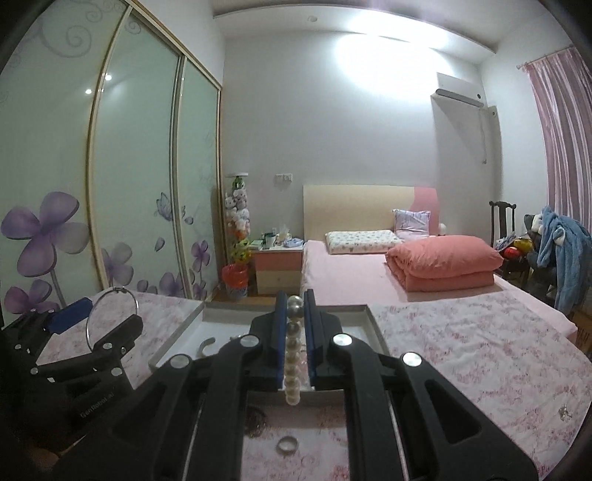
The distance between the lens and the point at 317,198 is 2.23 m.
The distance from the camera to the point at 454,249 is 1.09 m.
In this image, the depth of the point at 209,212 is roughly 2.08 m.
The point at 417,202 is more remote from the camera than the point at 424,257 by 1.04 m.
